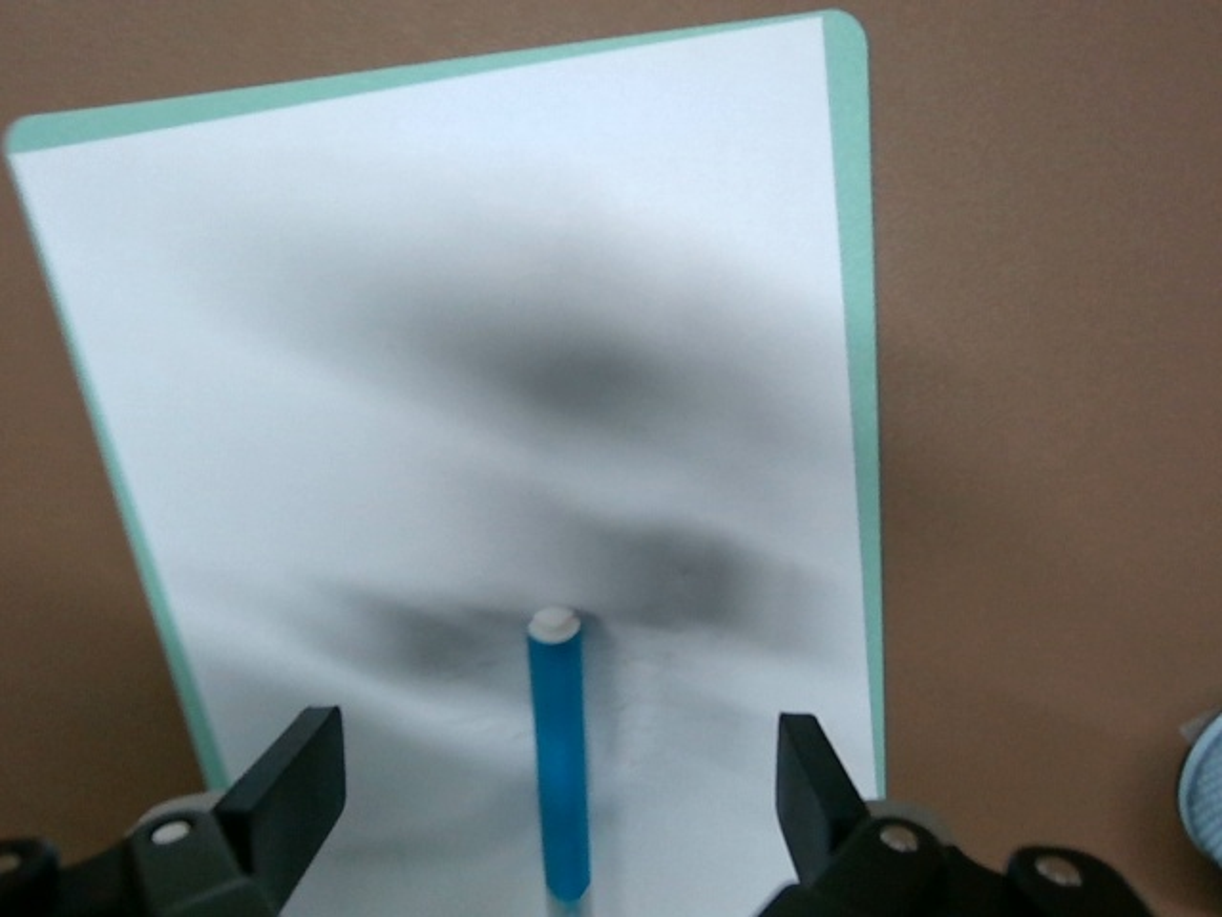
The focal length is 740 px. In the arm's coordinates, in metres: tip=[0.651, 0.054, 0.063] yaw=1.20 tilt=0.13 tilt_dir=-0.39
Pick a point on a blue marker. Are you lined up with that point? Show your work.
Blue marker: pixel (554, 635)
Spot straight below the gripper: (578, 615)
Gap right in the image ≈ -0.007 m
Gap up in the image ≈ -0.004 m
Image right, in the arm's axes = (cos(yaw), sin(yaw)) = (cos(1.20), sin(1.20)) = (0.362, 0.932)
Image up, in the arm's axes = (-sin(yaw), cos(yaw)) = (-0.932, 0.362)
Move = gap right × image right + gap up × image up = -0.007 × (0.362, 0.932) + (-0.004) × (-0.932, 0.362) = (0.001, -0.008) m
Goal = tip + move = (0.651, 0.054) + (0.001, -0.008) = (0.652, 0.046) m
Distance to move = √(0.001² + (-0.008)²) = 0.008 m
Lined up (within 0.02 m)? 0.008 < 0.02, so yes
